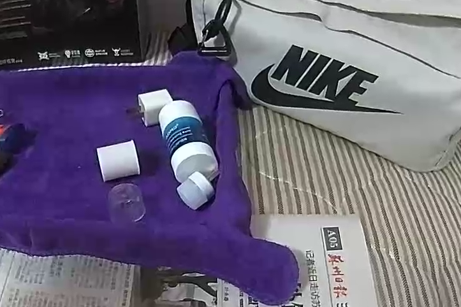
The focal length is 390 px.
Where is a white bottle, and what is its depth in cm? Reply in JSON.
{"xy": [182, 127], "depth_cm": 31.9}
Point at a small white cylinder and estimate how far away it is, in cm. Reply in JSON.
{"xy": [118, 162], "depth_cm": 31.4}
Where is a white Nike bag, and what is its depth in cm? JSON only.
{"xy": [352, 32], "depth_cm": 28.9}
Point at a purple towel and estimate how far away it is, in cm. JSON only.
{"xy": [47, 205], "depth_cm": 31.7}
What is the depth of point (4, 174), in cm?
34.2
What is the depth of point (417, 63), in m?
0.267
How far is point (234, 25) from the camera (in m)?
0.332
